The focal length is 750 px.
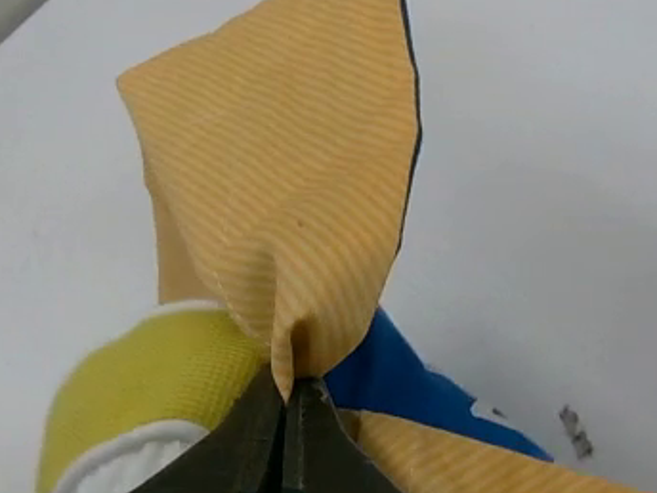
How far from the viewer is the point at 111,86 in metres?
0.586

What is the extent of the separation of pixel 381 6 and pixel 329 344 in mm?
79

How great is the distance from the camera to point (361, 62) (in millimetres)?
163

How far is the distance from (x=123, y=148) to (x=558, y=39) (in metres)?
0.318

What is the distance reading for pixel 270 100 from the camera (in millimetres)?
164

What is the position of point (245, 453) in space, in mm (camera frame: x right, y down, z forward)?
(-11, 27, 95)

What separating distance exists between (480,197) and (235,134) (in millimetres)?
338

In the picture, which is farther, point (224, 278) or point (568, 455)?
point (568, 455)

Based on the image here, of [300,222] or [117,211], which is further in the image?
[117,211]

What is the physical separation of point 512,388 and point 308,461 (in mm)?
354

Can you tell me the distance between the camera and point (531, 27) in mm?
523

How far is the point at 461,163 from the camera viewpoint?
49.2 cm

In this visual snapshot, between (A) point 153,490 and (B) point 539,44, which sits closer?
(A) point 153,490

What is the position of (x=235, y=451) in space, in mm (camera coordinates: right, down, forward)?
(-12, 27, 96)

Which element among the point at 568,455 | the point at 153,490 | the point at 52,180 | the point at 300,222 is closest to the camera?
the point at 153,490

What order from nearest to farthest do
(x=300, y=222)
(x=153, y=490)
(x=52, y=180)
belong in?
(x=153, y=490) < (x=300, y=222) < (x=52, y=180)

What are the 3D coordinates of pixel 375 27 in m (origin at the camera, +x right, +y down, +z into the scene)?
(0.010, -0.048, 0.166)

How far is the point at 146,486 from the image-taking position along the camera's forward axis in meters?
0.085

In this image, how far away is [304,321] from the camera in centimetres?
13.2

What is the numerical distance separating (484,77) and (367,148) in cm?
38.9

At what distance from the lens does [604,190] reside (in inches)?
18.22

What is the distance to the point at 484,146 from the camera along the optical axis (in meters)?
0.494

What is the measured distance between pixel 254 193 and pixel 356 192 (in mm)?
21
